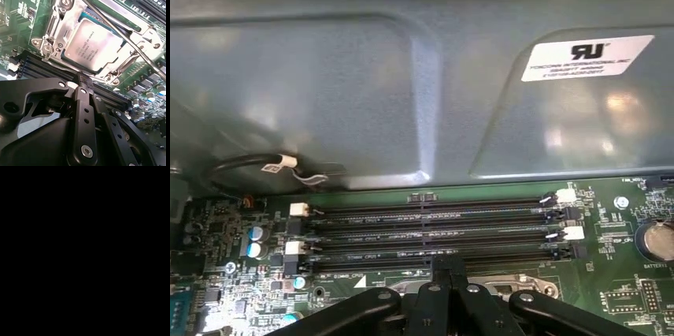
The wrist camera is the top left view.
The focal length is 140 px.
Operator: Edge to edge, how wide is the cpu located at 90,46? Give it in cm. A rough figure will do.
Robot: 4 centimetres
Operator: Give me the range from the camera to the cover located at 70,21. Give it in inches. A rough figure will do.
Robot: 4 inches
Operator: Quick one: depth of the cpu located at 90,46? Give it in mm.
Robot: 125 millimetres
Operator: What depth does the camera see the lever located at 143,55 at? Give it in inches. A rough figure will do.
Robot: 5 inches
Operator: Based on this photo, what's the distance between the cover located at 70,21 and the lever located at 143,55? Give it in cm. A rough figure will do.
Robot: 7 centimetres
